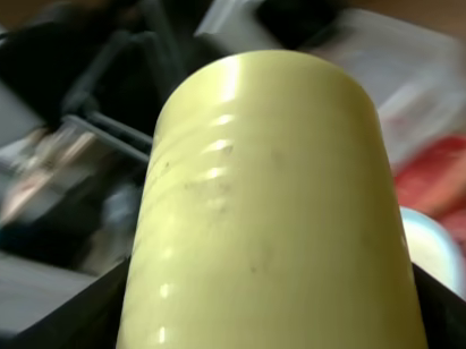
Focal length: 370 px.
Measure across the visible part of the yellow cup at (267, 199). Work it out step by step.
True size ≈ 6.1 cm
Endpoints: (143, 199), (395, 199)
Apparent size = 395 − 143 = 252 px
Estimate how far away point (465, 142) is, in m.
0.464
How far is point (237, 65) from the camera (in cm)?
9.0
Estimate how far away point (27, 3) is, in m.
0.757
